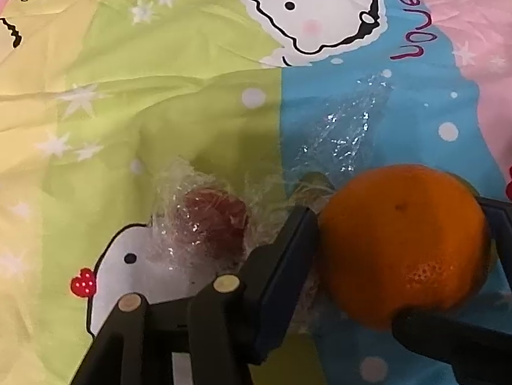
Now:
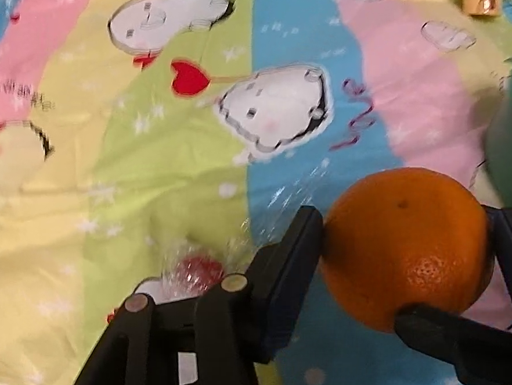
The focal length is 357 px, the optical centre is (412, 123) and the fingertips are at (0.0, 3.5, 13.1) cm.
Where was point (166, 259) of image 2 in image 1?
[159, 196]
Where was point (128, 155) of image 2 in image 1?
[118, 48]
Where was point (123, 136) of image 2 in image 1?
[115, 25]
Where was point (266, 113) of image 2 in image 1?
[306, 9]
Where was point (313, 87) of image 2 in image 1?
out of view
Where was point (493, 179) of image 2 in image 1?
out of view
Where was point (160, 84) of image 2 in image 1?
out of view
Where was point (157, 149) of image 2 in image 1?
[159, 41]
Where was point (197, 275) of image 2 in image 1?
[207, 224]
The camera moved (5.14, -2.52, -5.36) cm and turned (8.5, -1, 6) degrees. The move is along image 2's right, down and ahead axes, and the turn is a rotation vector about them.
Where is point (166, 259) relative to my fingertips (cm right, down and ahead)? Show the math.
Same point in image 1: (159, 196)
Lens distortion: too large to triangulate
Depth by eye ≈ 16.8 cm
Right of the camera ≈ -15.1 cm
Down from the camera ≈ 8.3 cm
From the fingertips = (right, down, depth) - fingertips = (-15.1, 8.3, 16.8) - (0.0, 3.5, 13.1) = (-15.1, 4.8, 3.7) cm
Between the fingers? no
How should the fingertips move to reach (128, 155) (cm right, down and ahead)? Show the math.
Same point in image 1: (118, 48)
Lens distortion: too large to triangulate
Depth by eye ≈ 19.7 cm
Right of the camera ≈ -20.7 cm
Down from the camera ≈ 2.3 cm
From the fingertips = (right, down, depth) - fingertips = (-20.7, 2.3, 19.7) - (0.0, 3.5, 13.1) = (-20.7, -1.2, 6.6) cm
Between the fingers? no
